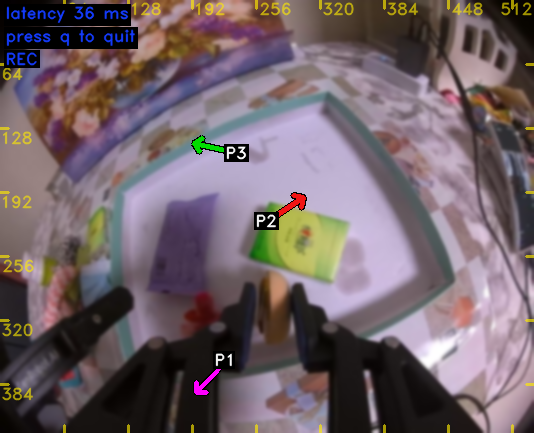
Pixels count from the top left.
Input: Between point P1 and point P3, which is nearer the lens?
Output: Point P1.
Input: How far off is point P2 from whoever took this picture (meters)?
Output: 0.183 m.
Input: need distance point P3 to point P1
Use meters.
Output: 0.234 m.
